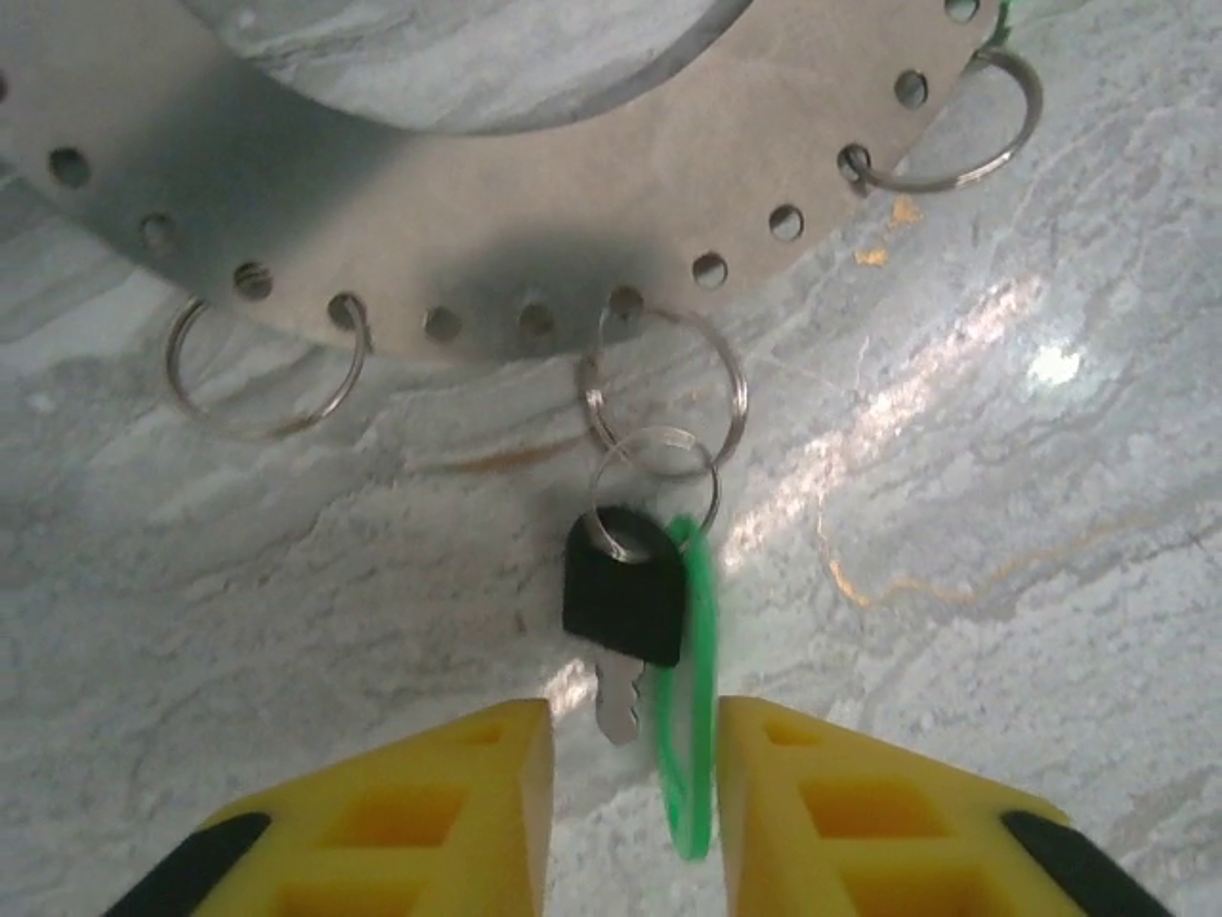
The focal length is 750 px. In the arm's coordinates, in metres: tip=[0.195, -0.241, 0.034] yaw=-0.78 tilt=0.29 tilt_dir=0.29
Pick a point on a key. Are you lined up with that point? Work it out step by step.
Key: pixel (625, 608)
Where the gripper would land: (611, 666)
Offset right in the image ≈ 0.001 m
Offset up in the image ≈ 0.011 m
Image right, in the arm's axes = (cos(yaw), sin(yaw)) = (cos(-0.78), sin(-0.78)) = (0.711, -0.703)
Image up, in the arm's axes = (-sin(yaw), cos(yaw)) = (0.703, 0.711)
Move = offset right × image right + offset up × image up = 0.001 × (0.711, -0.703) + 0.011 × (0.703, 0.711) = (0.008, 0.007) m
Goal = tip + move = (0.195, -0.241) + (0.008, 0.007) = (0.203, -0.234) m
Length of the move = √(0.008² + 0.007²) = 0.011 m
Lined up (within 0.02 m)? 0.011 < 0.02, so yes
